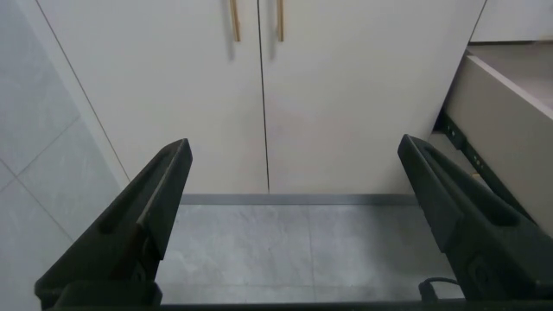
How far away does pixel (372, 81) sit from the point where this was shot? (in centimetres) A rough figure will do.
roughly 59 centimetres
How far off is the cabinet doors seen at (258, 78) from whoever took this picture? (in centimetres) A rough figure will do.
roughly 59 centimetres
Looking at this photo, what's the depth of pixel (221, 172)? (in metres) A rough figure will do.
roughly 0.77 metres
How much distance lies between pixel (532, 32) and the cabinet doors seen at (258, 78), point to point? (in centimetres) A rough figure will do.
roughly 52 centimetres
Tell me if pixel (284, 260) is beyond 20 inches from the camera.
yep
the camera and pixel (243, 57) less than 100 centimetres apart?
yep
